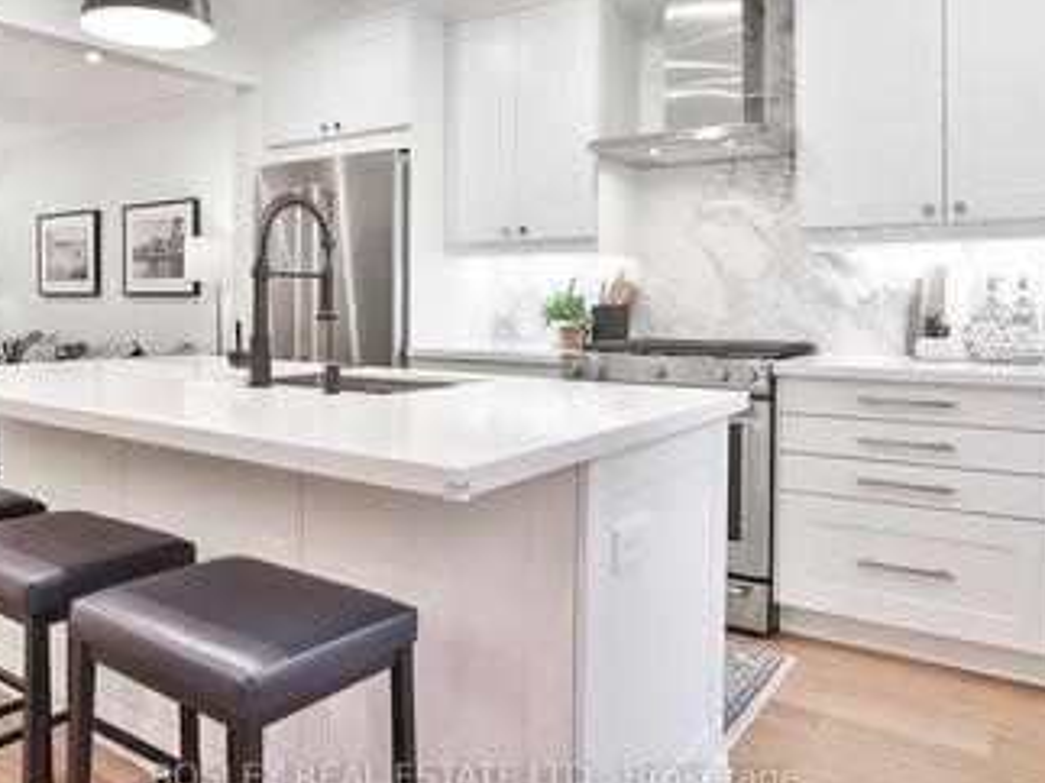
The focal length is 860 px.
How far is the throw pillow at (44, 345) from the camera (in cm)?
599.8
